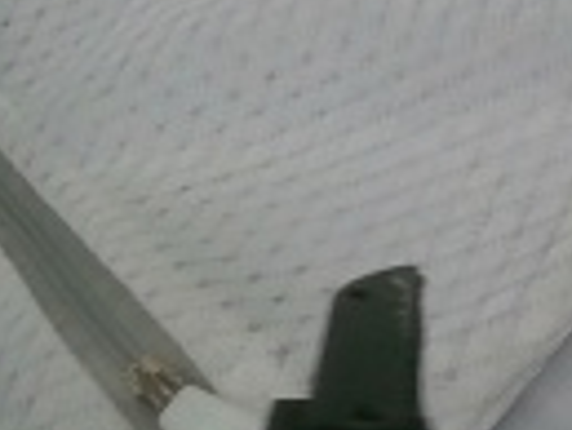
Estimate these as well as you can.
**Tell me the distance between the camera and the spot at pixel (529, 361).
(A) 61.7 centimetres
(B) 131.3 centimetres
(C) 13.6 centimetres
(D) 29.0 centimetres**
(C) 13.6 centimetres

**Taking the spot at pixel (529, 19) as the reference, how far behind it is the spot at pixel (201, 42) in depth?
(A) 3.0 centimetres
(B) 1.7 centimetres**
(A) 3.0 centimetres

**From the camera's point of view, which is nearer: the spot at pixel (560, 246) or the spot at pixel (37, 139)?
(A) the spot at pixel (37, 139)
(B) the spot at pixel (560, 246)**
(B) the spot at pixel (560, 246)

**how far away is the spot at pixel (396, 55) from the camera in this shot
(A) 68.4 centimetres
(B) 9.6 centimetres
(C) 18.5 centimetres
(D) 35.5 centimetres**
(C) 18.5 centimetres

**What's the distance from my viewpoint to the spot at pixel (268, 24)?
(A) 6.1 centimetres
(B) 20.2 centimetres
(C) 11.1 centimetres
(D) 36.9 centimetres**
(B) 20.2 centimetres

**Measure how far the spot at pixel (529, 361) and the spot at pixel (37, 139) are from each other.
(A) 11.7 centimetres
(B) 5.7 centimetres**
(A) 11.7 centimetres

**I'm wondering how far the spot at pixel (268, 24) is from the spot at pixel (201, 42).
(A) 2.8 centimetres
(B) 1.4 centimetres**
(B) 1.4 centimetres

